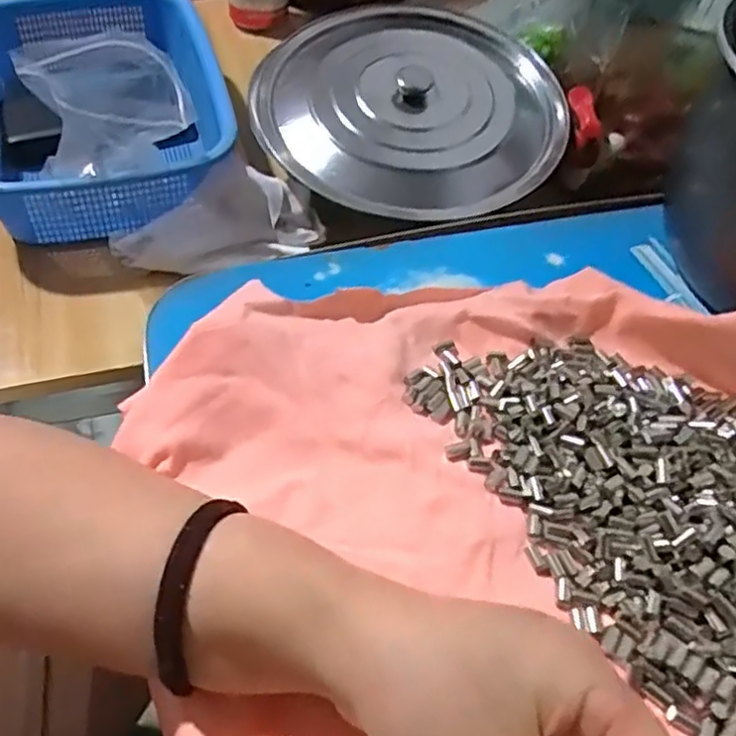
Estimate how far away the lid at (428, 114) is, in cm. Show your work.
Edge pixels: (248, 89), (570, 136)
Actual span ≈ 24.4 cm
Apparent span = √((570 - 248)² + (136 - 89)²) = 325 px
Focal length ≈ 680 px
Distance = focal length · actual span / apparent span = 680 · 24.4 / 325 = 51.1 cm
